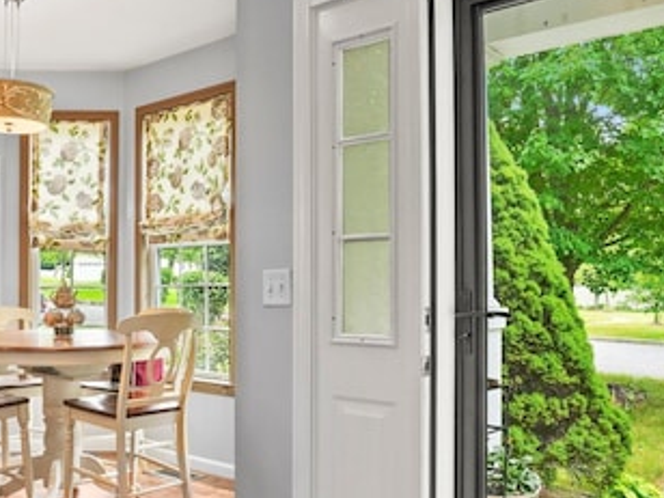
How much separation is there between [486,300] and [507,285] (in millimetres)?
814

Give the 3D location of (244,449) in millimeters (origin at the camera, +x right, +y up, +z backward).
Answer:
(-303, -693, -2412)

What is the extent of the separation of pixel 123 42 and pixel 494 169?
9.05ft

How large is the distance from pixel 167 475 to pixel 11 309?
144 centimetres

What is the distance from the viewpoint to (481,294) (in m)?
2.16

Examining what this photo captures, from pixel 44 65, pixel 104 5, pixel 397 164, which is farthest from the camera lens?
pixel 44 65

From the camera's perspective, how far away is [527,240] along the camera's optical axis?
9.81ft

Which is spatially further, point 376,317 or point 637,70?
point 637,70

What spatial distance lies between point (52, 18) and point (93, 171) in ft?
3.96

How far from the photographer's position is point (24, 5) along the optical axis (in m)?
3.98

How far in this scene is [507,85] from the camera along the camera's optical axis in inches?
116

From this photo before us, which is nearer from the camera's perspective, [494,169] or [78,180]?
[494,169]

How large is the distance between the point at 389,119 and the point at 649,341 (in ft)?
5.14

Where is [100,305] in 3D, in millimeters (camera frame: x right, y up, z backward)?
(-1682, -411, -5075)

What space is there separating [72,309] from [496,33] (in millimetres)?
2546

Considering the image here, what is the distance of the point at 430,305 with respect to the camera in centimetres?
208

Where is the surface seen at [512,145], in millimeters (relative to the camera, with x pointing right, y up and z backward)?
(732, 418, -2998)

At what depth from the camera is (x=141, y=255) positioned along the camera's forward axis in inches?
195

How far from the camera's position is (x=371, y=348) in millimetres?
2133

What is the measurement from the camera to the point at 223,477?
431cm

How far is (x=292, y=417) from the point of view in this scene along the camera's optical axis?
2273mm

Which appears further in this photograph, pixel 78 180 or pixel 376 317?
pixel 78 180

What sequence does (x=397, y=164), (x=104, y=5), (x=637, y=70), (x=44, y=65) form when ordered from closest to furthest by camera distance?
(x=397, y=164) < (x=637, y=70) < (x=104, y=5) < (x=44, y=65)
